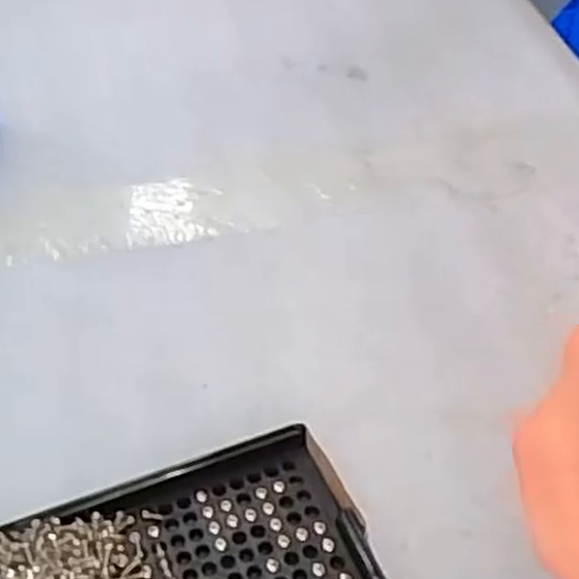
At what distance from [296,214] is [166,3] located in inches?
7.77

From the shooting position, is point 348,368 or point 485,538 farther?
point 348,368

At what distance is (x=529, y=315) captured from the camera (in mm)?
323

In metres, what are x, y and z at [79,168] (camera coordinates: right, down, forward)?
(-0.104, -0.060, 0.394)

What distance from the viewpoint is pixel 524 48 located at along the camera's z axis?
454 millimetres

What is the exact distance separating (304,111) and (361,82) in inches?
1.49

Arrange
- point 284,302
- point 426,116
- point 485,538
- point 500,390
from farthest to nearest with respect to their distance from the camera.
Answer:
point 426,116
point 284,302
point 500,390
point 485,538

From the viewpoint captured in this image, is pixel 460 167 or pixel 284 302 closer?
pixel 284 302

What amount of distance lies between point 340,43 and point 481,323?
196 mm

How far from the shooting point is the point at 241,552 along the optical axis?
0.241 metres

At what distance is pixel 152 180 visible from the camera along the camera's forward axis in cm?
38.4

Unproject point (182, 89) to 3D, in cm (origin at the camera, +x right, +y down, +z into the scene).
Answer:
(-5.7, -10.4, 42.6)

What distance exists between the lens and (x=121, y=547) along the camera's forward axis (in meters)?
0.237

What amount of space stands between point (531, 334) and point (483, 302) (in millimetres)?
23

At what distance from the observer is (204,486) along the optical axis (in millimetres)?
258

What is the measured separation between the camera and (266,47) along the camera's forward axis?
0.439m

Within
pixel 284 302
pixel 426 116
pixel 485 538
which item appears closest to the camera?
pixel 485 538

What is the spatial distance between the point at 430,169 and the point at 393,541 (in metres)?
0.187

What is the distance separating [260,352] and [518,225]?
5.08 inches

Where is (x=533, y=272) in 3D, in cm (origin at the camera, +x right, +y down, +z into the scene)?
(9.8, -0.6, 34.2)

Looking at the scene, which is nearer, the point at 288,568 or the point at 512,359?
the point at 288,568

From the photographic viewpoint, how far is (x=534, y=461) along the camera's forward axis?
6.20 inches

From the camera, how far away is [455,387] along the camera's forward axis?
0.301 metres
